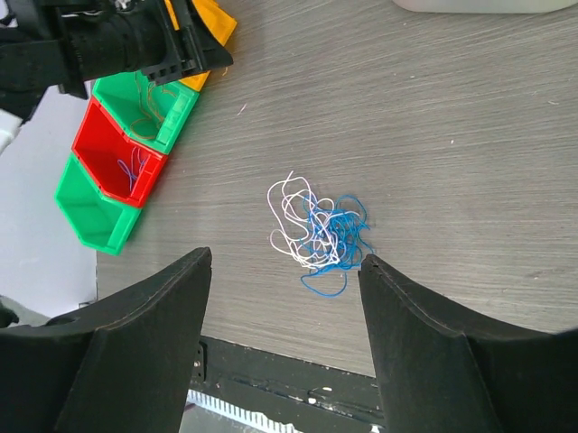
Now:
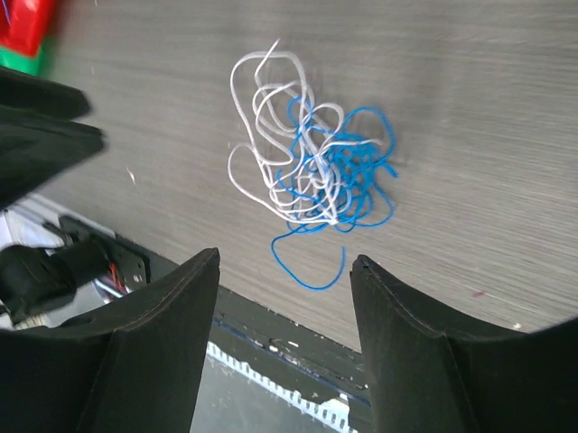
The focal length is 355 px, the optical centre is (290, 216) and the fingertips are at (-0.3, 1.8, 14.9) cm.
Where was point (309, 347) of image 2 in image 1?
[340, 388]
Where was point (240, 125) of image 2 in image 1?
[274, 223]
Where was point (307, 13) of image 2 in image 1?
[307, 156]
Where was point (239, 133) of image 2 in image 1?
[274, 228]
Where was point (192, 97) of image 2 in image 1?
[243, 213]
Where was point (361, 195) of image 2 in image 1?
[353, 247]
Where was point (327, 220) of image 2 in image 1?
[334, 262]
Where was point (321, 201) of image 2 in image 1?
[329, 252]
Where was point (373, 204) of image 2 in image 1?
[362, 253]
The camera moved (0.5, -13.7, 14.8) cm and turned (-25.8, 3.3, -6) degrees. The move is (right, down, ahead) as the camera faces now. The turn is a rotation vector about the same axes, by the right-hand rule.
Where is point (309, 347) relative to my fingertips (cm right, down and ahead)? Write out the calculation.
Same point in image 1: (340, 388)
Lens distortion: small
With the camera's turn undone = (340, 388) rotated by (25.8, -3.3, 6) degrees = (307, 219)
Disparity in y = 219 − 347 = -128 px
Pixels from centre = 219 − 216 = 3 px
Depth = (focal length × move down − pixels from centre × move ahead) ÷ disparity = (355 × (-13.7) − 3 × 14.8) ÷ (-128) = (-4863.5 − 44.4) ÷ (-128) = -4907.9 ÷ (-128) = 38.3 cm
Right of the camera ≈ 2.1 cm
Down from the camera ≈ 14.3 cm
Offset = (right, down, depth) − fingertips = (2.1, 14.3, 38.3) − (-0.3, 1.8, 14.9) = (2.4, 12.5, 23.4) cm
If I closed now, would that point be between the fingertips? no
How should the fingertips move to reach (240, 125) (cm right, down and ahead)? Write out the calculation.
Same point in image 1: (274, 223)
Lens distortion: small
With the camera's turn undone = (274, 223) rotated by (25.8, -3.3, 6) degrees = (259, 50)
Disparity in y = 50 − 125 = -75 px
Pixels from centre = 50 − 216 = -166 px
Depth = (focal length × move down − pixels from centre × move ahead) ÷ disparity = (355 × (-13.7) − (-166) × 14.8) ÷ (-75) = (-4863.5 − (-2456.8)) ÷ (-75) = -2406.7 ÷ (-75) = 32.1 cm
Right of the camera = (x − centre x) × depth ÷ focal length = (240 − 290) × 32.1 ÷ 355 = -4.5 cm
Down from the camera = (y − centre y) × depth ÷ focal length = (125 − 216) × 32.1 ÷ 355 = -8.2 cm
Offset = (right, down, depth) − fingertips = (-4.5, -8.2, 32.1) − (-0.3, 1.8, 14.9) = (-4.2, -10.0, 17.2) cm
If I closed now, would that point be between the fingertips? no
